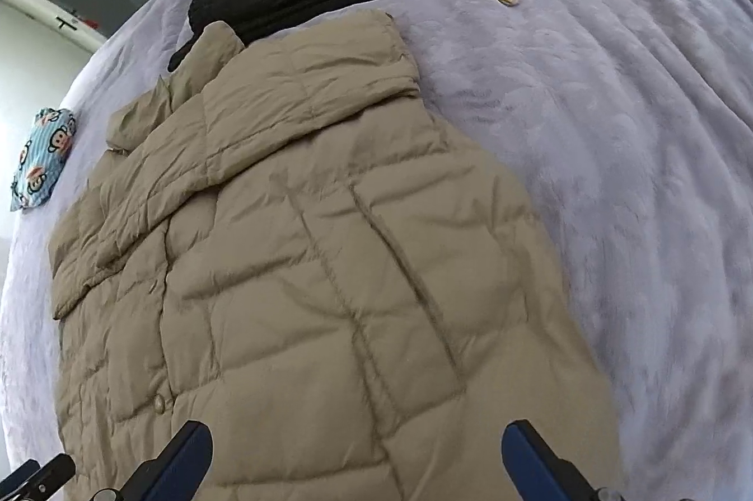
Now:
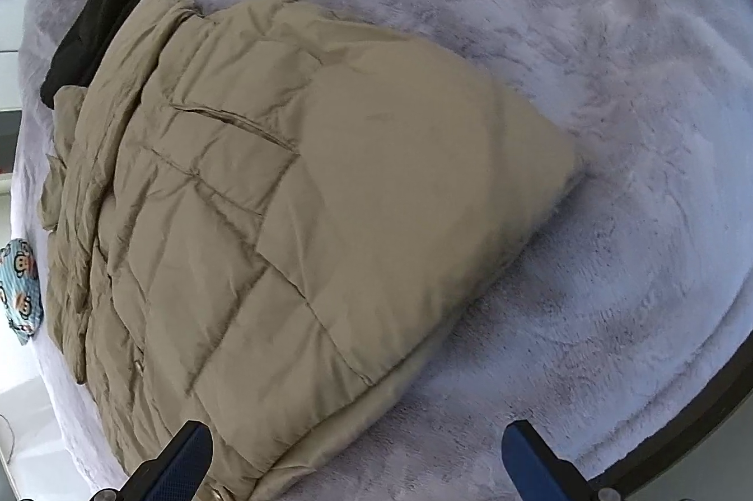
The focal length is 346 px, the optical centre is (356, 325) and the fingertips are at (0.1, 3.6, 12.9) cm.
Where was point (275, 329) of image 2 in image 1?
out of view
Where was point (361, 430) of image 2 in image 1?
out of view
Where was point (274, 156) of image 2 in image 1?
[446, 381]
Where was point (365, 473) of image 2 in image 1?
out of view
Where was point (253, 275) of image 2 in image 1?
[369, 460]
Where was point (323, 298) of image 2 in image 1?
out of view
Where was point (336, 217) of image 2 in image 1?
[466, 469]
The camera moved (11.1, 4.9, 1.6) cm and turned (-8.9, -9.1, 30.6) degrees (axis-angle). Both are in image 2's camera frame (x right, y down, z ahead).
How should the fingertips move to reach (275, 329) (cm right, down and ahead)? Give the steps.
Match in image 1: out of view, so can't triangulate
Depth by eye ≈ 15.5 cm
Right of the camera = (x − centre x) × depth ÷ focal length = (275 − 356) × 15.5 ÷ 346 = -3.6 cm
Down from the camera = (y − centre y) × depth ÷ focal length = (329 − 325) × 15.5 ÷ 346 = 0.2 cm
Offset = (right, down, depth) − fingertips = (-3.6, 0.2, 15.5) − (0.1, 3.6, 12.9) = (-3.7, -3.4, 2.6) cm
Would the fingertips close on that exact spot? no
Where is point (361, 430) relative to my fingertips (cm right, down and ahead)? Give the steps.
Match in image 1: out of view, so can't triangulate
Depth by eye ≈ 14.9 cm
Right of the camera ≈ 0.2 cm
Down from the camera ≈ 4.7 cm
Offset = (right, down, depth) − fingertips = (0.2, 4.7, 14.9) − (0.1, 3.6, 12.9) = (0.1, 1.1, 2.0) cm
Would the fingertips close on that exact spot? no
